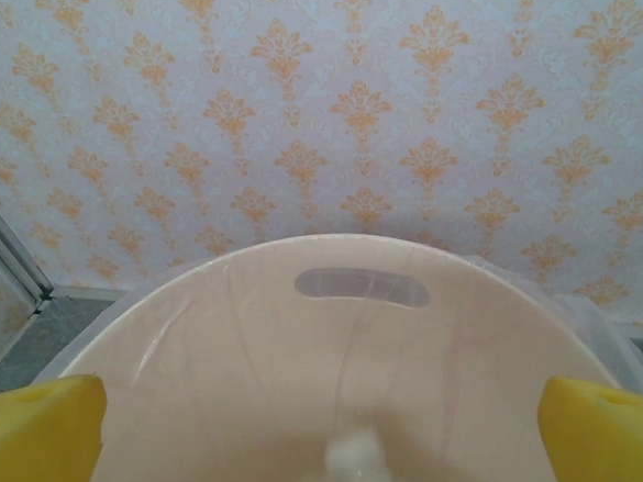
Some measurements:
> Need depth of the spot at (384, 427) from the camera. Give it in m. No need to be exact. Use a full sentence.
From the viewpoint of this photo, the spot at (384, 427) is 0.38 m away.
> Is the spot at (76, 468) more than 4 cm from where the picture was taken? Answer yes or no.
Yes
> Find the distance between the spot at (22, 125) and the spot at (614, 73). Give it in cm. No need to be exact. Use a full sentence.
The distance from the spot at (22, 125) to the spot at (614, 73) is 65 cm.
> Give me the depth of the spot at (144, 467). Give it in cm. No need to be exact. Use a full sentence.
The spot at (144, 467) has a depth from the camera of 26 cm.
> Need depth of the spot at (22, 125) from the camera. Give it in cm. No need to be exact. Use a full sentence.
Looking through the camera, the spot at (22, 125) is about 53 cm away.
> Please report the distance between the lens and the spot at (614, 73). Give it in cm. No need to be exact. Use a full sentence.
The z-distance from the camera to the spot at (614, 73) is 37 cm.
